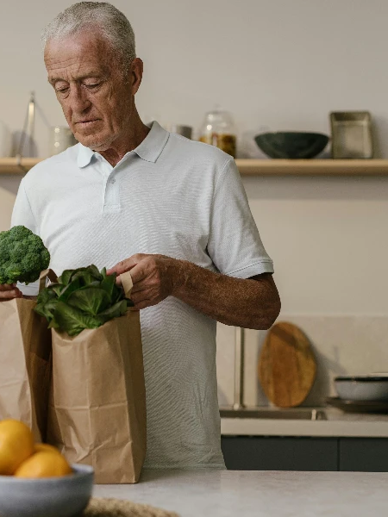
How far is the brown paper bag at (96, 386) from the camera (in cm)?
116.8
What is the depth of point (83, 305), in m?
1.154
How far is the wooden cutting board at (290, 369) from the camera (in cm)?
299.2
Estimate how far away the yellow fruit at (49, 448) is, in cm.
95.5
